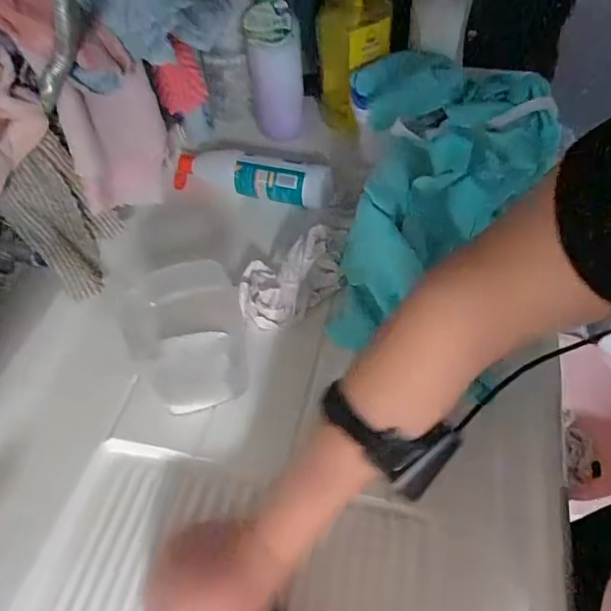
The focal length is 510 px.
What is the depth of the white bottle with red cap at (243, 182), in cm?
71.6
